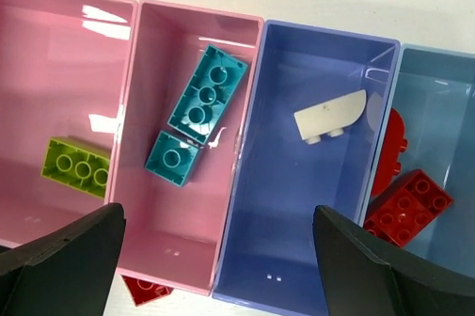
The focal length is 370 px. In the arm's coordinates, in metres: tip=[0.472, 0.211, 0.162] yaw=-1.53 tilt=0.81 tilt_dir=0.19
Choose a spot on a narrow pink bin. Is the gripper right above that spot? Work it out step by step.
Narrow pink bin: at (176, 224)
Where the gripper would land: (242, 187)
Error right in the picture ≈ -0.062 m
Error up in the picture ≈ -0.039 m
Picture right, in the arm's axes = (cos(yaw), sin(yaw)) = (cos(-1.53), sin(-1.53)) = (0.041, -0.999)
Picture up, in the arm's axes = (-sin(yaw), cos(yaw)) = (0.999, 0.041)
Move = error right * picture right + error up * picture up = -0.062 * (0.041, -0.999) + (-0.039) * (0.999, 0.041) = (-0.042, 0.060) m
New position = tip + move = (0.472, 0.211) + (-0.042, 0.060) = (0.430, 0.271) m
Distance to move = sqrt((-0.042)^2 + 0.060^2) = 0.073 m
Lined up (within 0.02 m)? 0.073 >= 0.02, so no
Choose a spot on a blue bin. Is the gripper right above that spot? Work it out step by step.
Blue bin: at (309, 65)
Where the gripper would land: (242, 187)
Error right in the picture ≈ 0.041 m
Error up in the picture ≈ 0.083 m
Picture right, in the arm's axes = (cos(yaw), sin(yaw)) = (cos(-1.53), sin(-1.53)) = (0.041, -0.999)
Picture up, in the arm's axes = (-sin(yaw), cos(yaw)) = (0.999, 0.041)
Move = error right * picture right + error up * picture up = 0.041 * (0.041, -0.999) + 0.083 * (0.999, 0.041) = (0.085, -0.038) m
New position = tip + move = (0.472, 0.211) + (0.085, -0.038) = (0.557, 0.173) m
Distance to move = sqrt(0.085^2 + (-0.038)^2) = 0.093 m
Lined up (within 0.02 m)? 0.093 >= 0.02, so no
